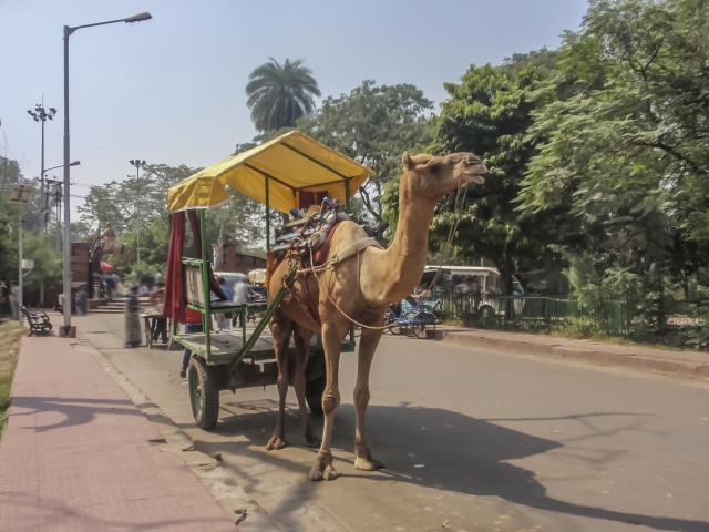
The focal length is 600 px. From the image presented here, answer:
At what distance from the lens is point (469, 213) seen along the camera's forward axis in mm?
18016

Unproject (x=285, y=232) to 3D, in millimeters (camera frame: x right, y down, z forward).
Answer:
(-799, -390, 6961)

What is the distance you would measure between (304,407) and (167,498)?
227 cm

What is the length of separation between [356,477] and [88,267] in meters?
33.0

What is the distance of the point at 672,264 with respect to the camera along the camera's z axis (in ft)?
55.3

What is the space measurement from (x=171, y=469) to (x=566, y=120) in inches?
433

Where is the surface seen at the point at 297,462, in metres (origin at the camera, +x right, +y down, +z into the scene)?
(-0.56, 1.94, 5.94)

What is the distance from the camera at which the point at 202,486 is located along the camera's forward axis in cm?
486

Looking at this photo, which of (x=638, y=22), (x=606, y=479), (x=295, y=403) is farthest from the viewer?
(x=638, y=22)

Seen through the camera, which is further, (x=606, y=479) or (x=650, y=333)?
(x=650, y=333)

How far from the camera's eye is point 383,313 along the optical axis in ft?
18.1

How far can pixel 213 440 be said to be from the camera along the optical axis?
22.3ft

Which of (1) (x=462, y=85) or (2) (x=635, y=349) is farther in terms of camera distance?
(1) (x=462, y=85)

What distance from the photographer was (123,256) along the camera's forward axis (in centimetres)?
1384

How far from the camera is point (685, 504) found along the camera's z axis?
4.71m

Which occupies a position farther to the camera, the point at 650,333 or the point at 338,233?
the point at 650,333

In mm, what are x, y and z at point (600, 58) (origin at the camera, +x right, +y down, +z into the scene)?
(5324, -4486, 13031)

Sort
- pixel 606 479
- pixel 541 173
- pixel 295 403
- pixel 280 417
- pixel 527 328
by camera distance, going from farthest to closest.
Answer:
pixel 527 328 > pixel 541 173 > pixel 295 403 > pixel 280 417 > pixel 606 479

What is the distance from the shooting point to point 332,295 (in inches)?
217

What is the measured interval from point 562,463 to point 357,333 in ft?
35.6

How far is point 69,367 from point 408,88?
2354 cm

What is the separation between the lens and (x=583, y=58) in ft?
43.1

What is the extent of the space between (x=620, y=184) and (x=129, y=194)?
5684cm
